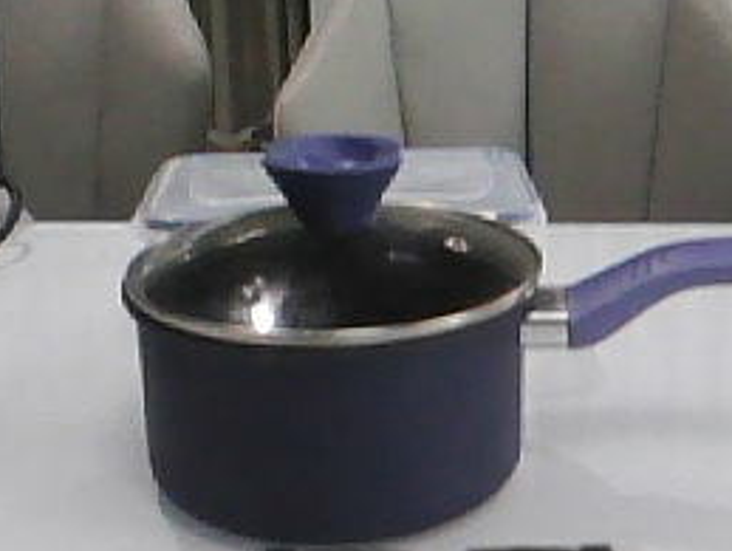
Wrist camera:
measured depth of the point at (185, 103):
58.8 inches
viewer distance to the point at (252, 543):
21.7 inches
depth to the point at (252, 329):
20.7 inches
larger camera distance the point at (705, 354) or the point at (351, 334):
The point at (705, 354)
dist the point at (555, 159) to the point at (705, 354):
26.4 inches
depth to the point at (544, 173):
54.5 inches
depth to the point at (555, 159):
54.2 inches
